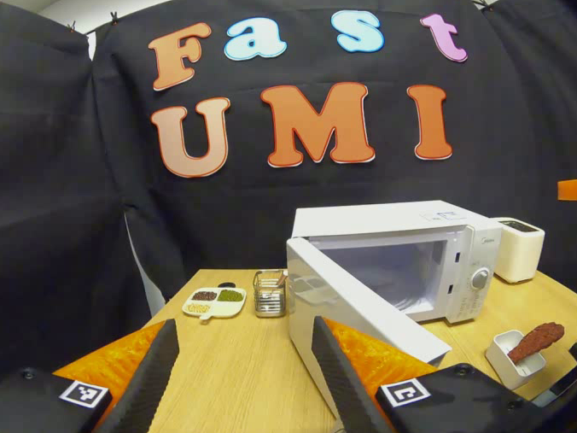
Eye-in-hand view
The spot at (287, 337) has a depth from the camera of 55.0 cm.
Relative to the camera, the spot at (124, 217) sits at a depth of 105.0 cm.
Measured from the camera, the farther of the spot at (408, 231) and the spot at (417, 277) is the spot at (417, 277).
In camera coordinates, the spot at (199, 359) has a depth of 45.9 cm.
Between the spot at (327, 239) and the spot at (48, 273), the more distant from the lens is the spot at (48, 273).
